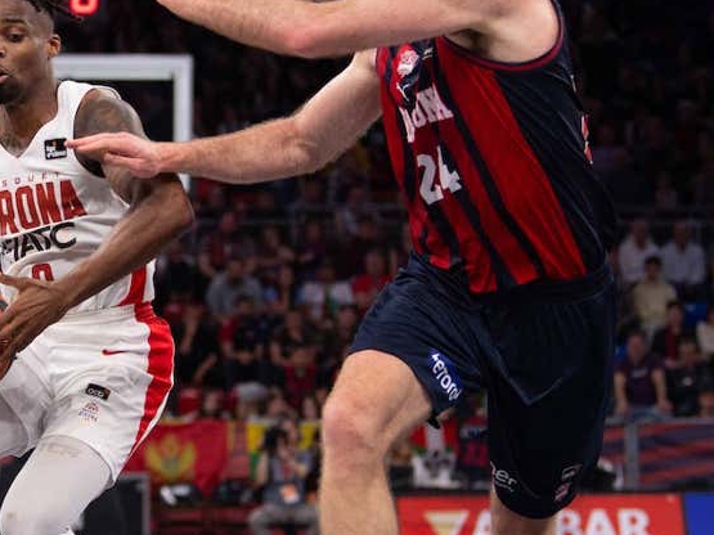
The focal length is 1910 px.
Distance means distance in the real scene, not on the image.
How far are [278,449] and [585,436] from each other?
10185mm

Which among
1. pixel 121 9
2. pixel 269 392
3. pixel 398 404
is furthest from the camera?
pixel 121 9

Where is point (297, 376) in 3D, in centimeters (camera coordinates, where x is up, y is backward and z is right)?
(-99, -1744, -54)

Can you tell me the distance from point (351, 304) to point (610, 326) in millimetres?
12717

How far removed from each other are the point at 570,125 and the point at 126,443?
6.74ft

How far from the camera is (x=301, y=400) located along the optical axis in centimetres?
1738

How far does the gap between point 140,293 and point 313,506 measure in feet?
31.1

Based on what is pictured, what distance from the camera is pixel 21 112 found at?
672cm

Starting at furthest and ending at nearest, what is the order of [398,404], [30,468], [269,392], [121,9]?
1. [121,9]
2. [269,392]
3. [30,468]
4. [398,404]

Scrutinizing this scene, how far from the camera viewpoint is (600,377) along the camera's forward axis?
5.95 metres

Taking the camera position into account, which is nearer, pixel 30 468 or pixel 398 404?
pixel 398 404

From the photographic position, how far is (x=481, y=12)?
216 inches

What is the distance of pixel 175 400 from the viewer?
1744 cm

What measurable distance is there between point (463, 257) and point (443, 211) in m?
0.16

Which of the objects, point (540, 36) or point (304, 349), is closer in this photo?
point (540, 36)

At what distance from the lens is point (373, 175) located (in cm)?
2189

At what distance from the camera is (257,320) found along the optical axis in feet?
60.0

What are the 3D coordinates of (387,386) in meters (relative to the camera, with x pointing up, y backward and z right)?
(-0.34, -5.52, 0.09)

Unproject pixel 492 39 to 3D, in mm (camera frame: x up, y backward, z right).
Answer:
(671, -5619, 397)

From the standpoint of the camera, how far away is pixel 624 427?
16.1 metres

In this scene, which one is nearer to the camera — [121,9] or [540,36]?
[540,36]

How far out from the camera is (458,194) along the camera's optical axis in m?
5.77

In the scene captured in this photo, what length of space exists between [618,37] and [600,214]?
19038mm
